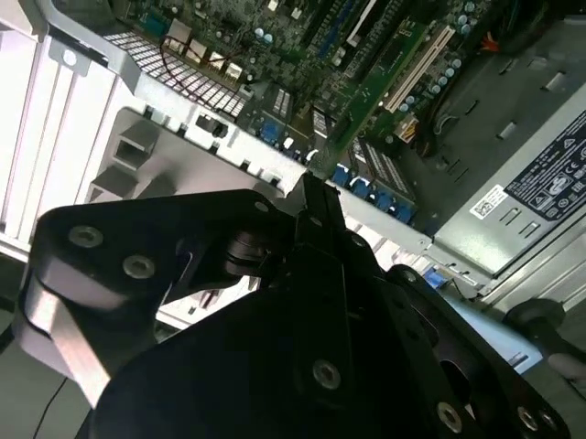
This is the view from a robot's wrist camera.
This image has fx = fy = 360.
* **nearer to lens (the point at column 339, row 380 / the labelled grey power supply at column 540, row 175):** the point at column 339, row 380
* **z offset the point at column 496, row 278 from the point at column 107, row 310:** 20.8 centimetres
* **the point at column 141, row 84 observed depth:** 21.4 centimetres
